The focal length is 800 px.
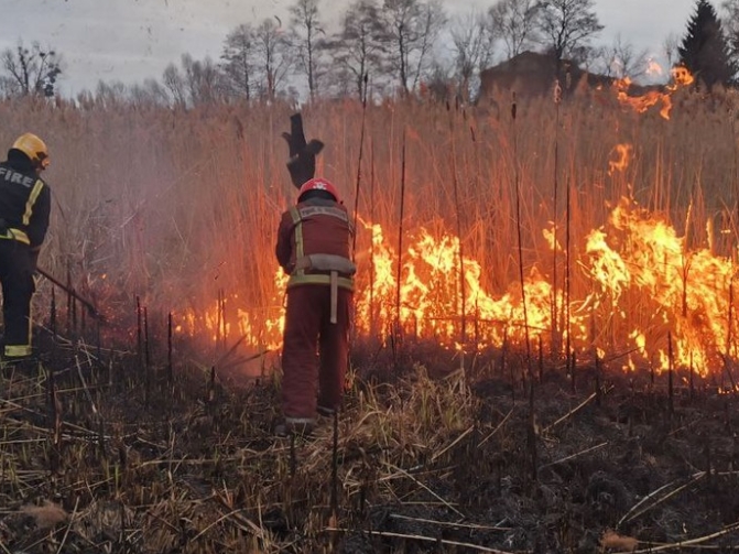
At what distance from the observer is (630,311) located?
5.76 meters

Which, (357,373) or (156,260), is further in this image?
(156,260)

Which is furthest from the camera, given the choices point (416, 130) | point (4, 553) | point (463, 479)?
point (416, 130)

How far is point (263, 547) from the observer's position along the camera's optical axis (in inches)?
119

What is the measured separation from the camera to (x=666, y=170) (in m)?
7.21

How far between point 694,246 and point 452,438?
3441mm

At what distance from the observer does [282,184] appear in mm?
7099

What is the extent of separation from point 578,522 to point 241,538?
137 cm

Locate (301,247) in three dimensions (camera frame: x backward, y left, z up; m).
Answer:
(-4.48, 0.38, 0.17)

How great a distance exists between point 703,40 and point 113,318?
3469 cm

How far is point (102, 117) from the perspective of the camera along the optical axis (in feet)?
33.7

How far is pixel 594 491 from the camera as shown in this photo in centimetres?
358

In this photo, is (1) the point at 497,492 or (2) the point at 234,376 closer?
(1) the point at 497,492

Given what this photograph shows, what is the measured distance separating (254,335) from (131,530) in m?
2.88

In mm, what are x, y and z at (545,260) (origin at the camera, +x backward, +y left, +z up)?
(-6465, -1407, 133)

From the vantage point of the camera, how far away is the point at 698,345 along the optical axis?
214 inches

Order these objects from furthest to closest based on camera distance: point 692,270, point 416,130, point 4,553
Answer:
point 416,130
point 692,270
point 4,553

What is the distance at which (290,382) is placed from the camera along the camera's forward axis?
4366 millimetres

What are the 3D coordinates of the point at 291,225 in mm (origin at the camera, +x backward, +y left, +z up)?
(-4583, 449, 297)

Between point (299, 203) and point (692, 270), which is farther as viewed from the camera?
point (692, 270)

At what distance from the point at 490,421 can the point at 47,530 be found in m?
2.25

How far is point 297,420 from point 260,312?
2093 millimetres

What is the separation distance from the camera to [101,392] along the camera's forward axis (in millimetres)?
4836
